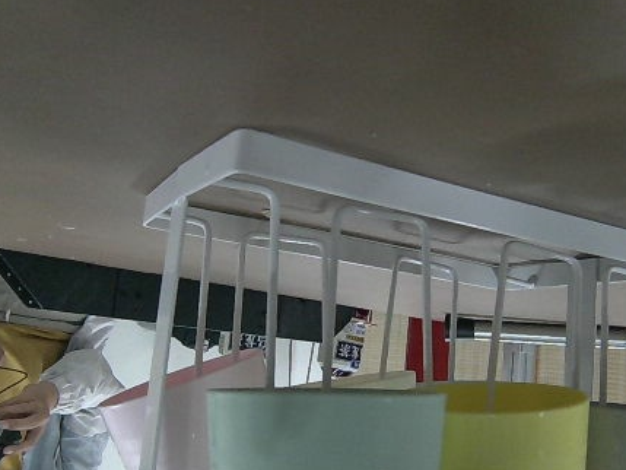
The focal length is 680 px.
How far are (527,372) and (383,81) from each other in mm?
823

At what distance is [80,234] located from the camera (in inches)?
18.09

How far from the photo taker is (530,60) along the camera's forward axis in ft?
0.490

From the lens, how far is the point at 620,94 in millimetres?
160

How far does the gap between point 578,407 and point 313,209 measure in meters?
0.145

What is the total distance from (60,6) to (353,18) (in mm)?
63

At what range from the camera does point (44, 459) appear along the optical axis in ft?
5.077

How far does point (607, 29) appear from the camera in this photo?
0.133 meters

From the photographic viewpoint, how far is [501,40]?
0.464ft

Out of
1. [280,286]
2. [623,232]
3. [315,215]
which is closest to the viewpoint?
[623,232]

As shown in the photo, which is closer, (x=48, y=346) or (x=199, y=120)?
(x=199, y=120)

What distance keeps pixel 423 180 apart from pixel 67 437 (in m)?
1.530

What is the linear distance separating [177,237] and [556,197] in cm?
14.5

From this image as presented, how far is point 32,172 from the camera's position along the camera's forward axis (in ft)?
0.999

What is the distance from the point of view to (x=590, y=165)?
21.2 centimetres

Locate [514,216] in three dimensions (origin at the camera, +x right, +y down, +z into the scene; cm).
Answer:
(7.8, -0.7, 25.9)

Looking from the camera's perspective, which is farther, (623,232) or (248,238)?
(248,238)

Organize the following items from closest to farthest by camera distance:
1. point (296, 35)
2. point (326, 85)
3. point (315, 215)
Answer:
1. point (296, 35)
2. point (326, 85)
3. point (315, 215)

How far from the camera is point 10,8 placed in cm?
15.4

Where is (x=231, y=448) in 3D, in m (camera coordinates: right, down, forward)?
(-0.023, 0.061, 0.191)

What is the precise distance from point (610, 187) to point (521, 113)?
0.076 m

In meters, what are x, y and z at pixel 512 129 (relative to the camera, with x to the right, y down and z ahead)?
(0.056, -0.030, 0.190)

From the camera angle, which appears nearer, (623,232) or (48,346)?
(623,232)
